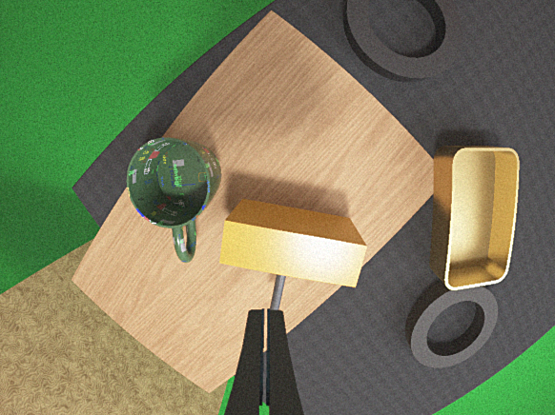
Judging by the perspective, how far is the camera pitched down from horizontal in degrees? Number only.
76
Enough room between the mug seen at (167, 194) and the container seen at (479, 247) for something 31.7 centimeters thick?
No
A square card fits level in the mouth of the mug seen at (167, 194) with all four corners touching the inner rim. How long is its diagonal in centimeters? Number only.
7.0
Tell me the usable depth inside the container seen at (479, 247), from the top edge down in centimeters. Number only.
3.9
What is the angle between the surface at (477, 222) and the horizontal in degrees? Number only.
0
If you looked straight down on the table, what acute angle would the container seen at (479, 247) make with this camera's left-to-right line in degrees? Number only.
85
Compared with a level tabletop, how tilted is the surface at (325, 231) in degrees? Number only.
90
